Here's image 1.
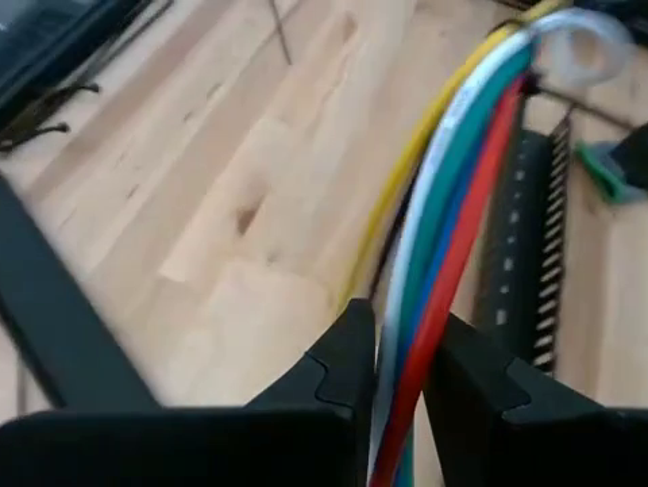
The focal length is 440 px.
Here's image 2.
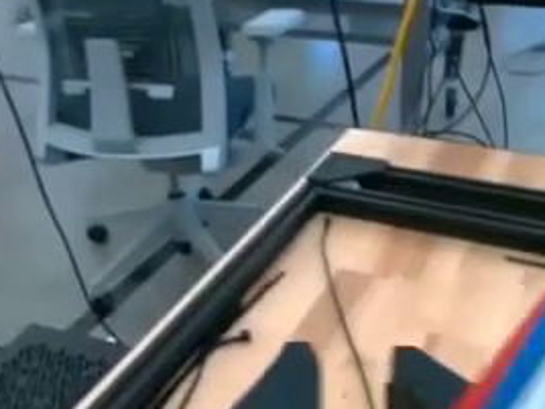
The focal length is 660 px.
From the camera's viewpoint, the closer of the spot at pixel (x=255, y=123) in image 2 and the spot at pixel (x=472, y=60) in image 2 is the spot at pixel (x=255, y=123) in image 2.
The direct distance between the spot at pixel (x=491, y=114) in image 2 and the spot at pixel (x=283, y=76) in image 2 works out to 1.08m.
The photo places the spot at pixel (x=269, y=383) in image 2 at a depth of 0.09m.
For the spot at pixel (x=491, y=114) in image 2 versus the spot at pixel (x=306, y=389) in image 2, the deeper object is the spot at pixel (x=491, y=114) in image 2.
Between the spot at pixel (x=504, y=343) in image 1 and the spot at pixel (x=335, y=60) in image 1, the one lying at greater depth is the spot at pixel (x=335, y=60) in image 1.
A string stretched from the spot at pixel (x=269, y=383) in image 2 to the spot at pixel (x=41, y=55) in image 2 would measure 1.71m.
